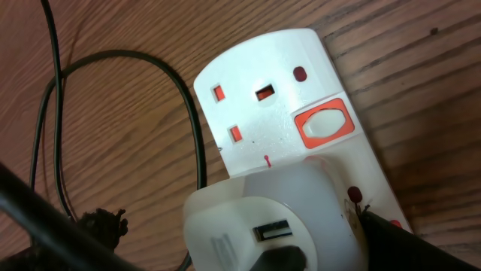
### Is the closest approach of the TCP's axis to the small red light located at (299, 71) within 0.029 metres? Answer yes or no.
No.

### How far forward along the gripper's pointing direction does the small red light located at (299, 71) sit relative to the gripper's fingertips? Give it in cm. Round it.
About 3 centimetres.

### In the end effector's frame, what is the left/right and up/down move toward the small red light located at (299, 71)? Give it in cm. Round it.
3 centimetres to the right; 5 centimetres up.

